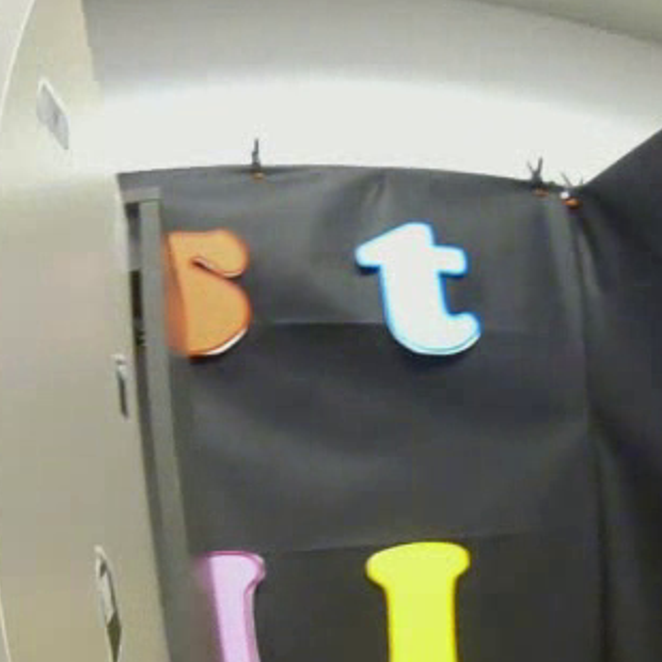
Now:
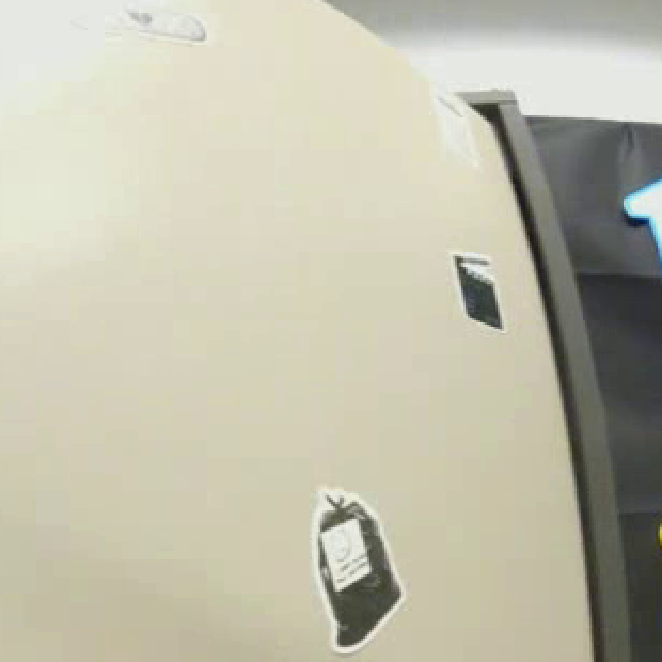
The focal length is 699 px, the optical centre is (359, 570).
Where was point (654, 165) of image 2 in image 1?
[401, 211]
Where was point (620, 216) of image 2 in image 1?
[351, 264]
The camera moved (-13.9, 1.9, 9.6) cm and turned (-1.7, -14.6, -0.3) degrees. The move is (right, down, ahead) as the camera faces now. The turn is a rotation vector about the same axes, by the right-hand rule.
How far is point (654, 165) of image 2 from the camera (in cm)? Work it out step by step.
Same point in image 1: (401, 211)
Lens distortion: too large to triangulate
Depth ≈ 84.5 cm
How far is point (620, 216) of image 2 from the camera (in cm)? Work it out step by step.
Same point in image 1: (351, 264)
Lens distortion: too large to triangulate
Depth ≈ 86.1 cm
